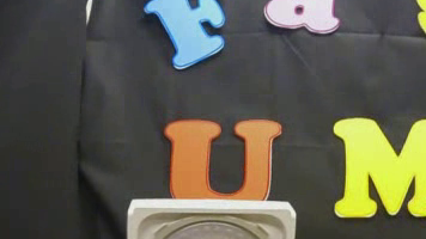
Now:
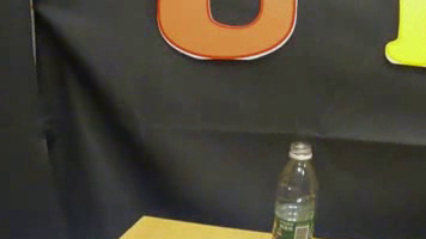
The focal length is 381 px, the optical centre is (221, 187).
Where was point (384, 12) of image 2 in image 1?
[334, 177]
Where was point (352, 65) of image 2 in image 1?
[309, 220]
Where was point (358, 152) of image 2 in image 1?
out of view
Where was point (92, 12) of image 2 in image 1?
[121, 174]
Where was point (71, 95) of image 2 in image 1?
[99, 235]
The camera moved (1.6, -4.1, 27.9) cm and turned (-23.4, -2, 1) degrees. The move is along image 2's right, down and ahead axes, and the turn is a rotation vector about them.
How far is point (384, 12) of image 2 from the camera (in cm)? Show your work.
In image 1: (334, 177)
Lens distortion: too large to triangulate
Depth ≈ 63.1 cm
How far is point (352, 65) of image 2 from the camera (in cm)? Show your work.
In image 1: (309, 220)
Lens distortion: too large to triangulate
Depth ≈ 68.1 cm
